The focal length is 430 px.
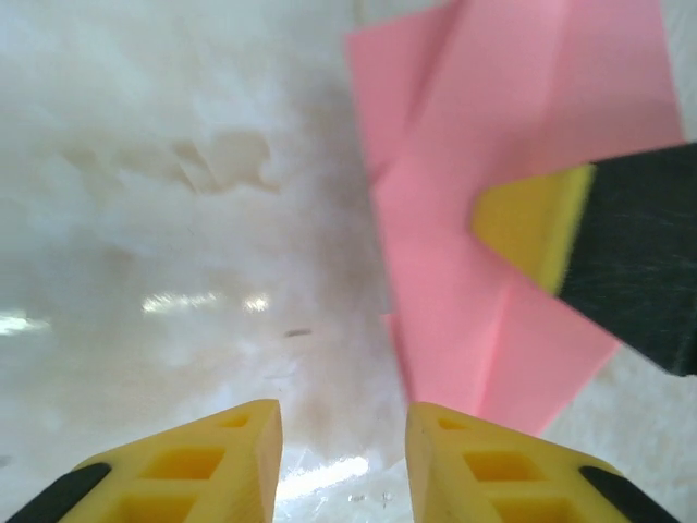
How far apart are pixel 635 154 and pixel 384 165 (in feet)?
0.221

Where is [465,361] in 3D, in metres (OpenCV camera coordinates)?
(0.043, 0.033, 0.149)

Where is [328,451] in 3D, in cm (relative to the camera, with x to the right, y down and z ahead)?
(-0.6, 8.3, 18.9)

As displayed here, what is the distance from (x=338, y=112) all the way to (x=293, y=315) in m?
0.098

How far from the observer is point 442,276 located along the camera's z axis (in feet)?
0.465

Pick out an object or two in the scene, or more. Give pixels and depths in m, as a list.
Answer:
- paper (447, 295): 0.143 m

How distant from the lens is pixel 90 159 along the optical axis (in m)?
0.153

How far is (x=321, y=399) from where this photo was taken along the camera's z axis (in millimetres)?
190

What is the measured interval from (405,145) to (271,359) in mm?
102

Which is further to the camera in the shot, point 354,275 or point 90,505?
point 354,275

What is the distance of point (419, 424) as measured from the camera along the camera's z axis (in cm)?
8.0

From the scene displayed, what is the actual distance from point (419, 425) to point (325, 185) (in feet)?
0.452

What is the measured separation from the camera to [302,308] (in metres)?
0.188

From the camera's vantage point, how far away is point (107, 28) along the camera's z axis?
0.518 ft

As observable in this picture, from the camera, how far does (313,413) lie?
0.187 meters

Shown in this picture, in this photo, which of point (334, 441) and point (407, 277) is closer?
point (407, 277)

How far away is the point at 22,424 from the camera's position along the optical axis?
0.453ft

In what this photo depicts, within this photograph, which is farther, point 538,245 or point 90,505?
point 538,245
